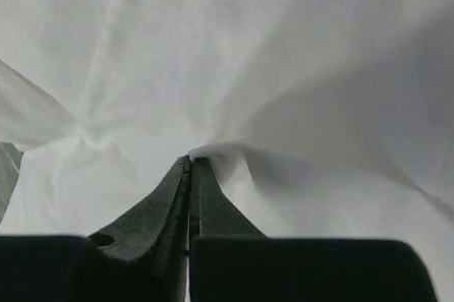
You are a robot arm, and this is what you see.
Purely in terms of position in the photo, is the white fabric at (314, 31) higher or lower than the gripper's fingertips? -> higher
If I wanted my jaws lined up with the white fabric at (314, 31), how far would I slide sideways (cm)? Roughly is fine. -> 4cm right
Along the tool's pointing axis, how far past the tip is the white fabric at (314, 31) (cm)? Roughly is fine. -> 4cm
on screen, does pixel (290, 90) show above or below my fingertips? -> above
